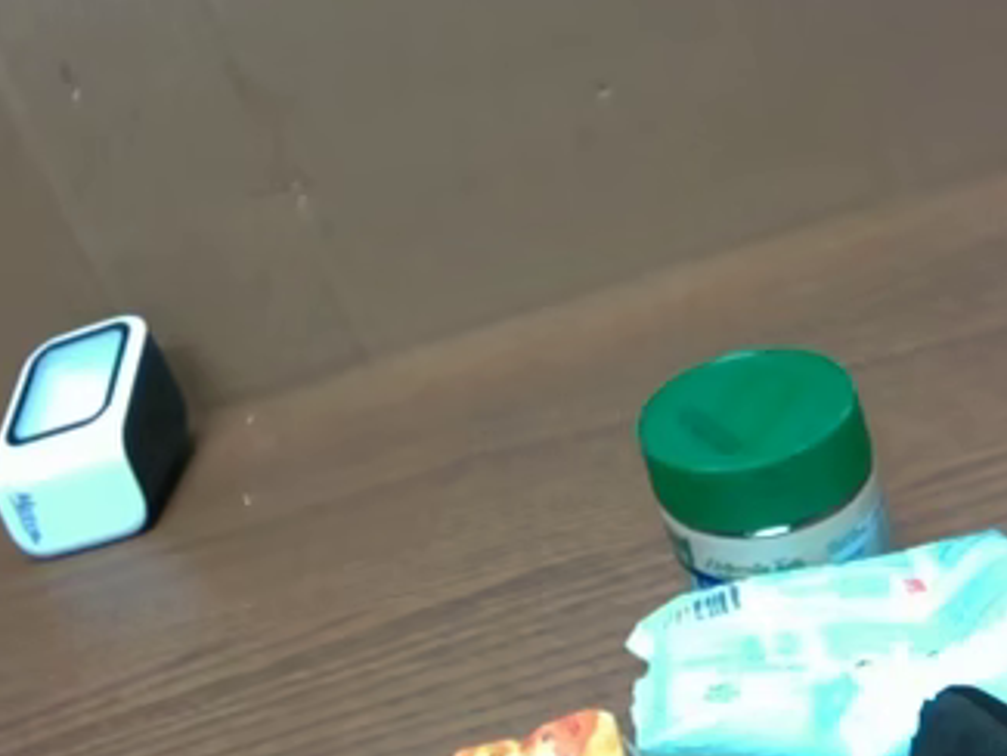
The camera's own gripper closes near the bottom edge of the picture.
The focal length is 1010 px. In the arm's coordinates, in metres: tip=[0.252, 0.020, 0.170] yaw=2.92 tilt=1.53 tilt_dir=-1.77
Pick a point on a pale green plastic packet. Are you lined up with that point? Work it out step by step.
Pale green plastic packet: pixel (797, 658)
Going straight down, the gripper lands: below the picture
Gap right in the picture: about 0.047 m
Gap up in the picture: about 0.128 m
Picture right, in the arm's axes = (cos(yaw), sin(yaw)) = (cos(2.92), sin(2.92)) = (-0.976, 0.220)
Picture up, in the arm's axes = (-sin(yaw), cos(yaw)) = (-0.220, -0.976)
Move = gap right * picture right + gap up * picture up = 0.047 * (-0.976, 0.220) + 0.128 * (-0.220, -0.976) = (-0.074, -0.115) m
New position = tip + move = (0.252, 0.020) + (-0.074, -0.115) = (0.178, -0.095) m
Length of the move = sqrt((-0.074)^2 + (-0.115)^2) = 0.137 m
Lined up (within 0.02 m)? 0.137 >= 0.02, so no
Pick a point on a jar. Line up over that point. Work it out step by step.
Jar: pixel (748, 429)
Going straight down, the gripper lands: below the picture
Gap right in the picture: about 0.057 m
Gap up in the picture: about 0.185 m
Picture right, in the arm's axes = (cos(yaw), sin(yaw)) = (cos(2.92), sin(2.92)) = (-0.976, 0.220)
Picture up, in the arm's axes = (-sin(yaw), cos(yaw)) = (-0.220, -0.976)
Move = gap right * picture right + gap up * picture up = 0.057 * (-0.976, 0.220) + 0.185 * (-0.220, -0.976) = (-0.096, -0.168) m
New position = tip + move = (0.252, 0.020) + (-0.096, -0.168) = (0.156, -0.148) m
Length of the move = sqrt((-0.096)^2 + (-0.168)^2) = 0.193 m
Lined up to begin with (within 0.02 m)? 0.193 >= 0.02, so no
